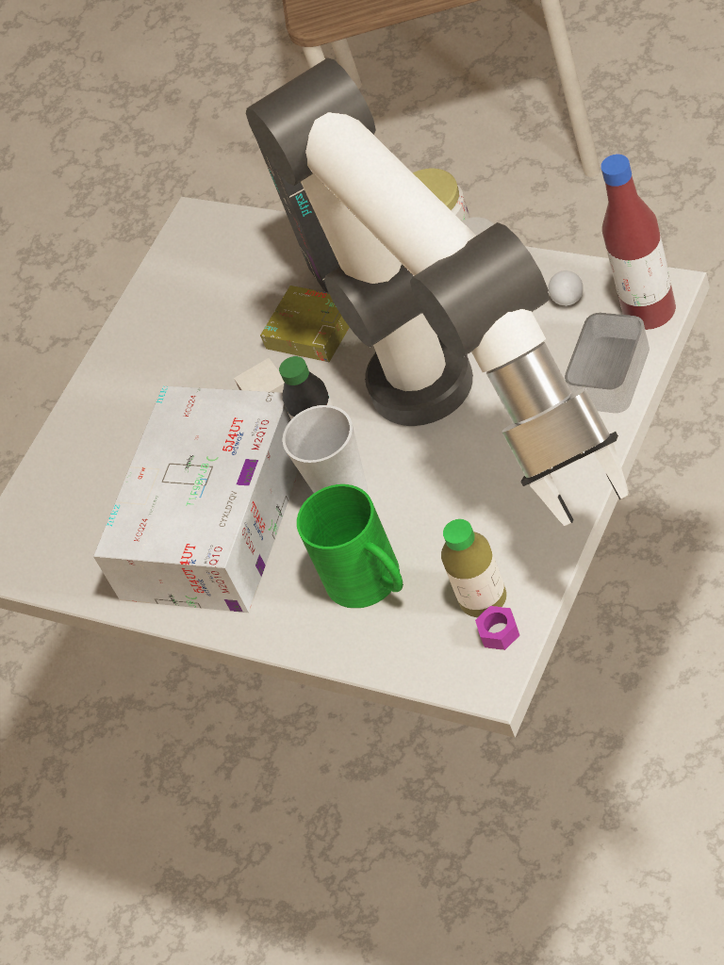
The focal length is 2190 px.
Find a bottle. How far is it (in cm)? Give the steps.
Location: (635, 248)
Endpoints: (606, 247), (660, 235)
Size in the image = √((660 − 606)² + (247 − 235)²) = 55 px
Actual size ≈ 5.8 cm
Depth = focal length × actual size / size in the image = 2190 × 5.8 / 55 = 230.9 cm
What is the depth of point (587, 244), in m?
3.635
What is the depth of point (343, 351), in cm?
254.8
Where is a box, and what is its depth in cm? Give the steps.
Location: (305, 325)
Endpoints: (272, 315), (346, 331)
Size in the image = √((346 − 272)² + (331 − 315)²) = 76 px
Actual size ≈ 9.1 cm
Depth = focal length × actual size / size in the image = 2190 × 9.1 / 76 = 262.2 cm
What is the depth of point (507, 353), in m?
2.057
